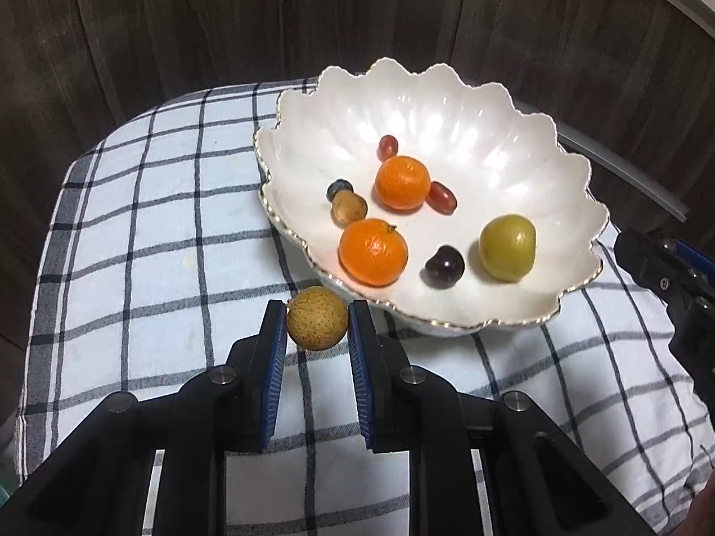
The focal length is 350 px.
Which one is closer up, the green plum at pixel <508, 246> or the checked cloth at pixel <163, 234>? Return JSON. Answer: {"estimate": "green plum"}
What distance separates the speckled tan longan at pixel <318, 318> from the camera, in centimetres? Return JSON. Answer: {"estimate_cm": 11.1}
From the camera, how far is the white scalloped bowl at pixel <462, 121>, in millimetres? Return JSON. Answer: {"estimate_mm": 329}
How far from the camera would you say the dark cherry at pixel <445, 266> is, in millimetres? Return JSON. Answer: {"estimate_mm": 224}
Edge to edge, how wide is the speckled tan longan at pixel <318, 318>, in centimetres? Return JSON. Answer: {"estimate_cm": 2.2}
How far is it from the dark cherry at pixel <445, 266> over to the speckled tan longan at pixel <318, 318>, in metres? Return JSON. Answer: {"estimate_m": 0.143}
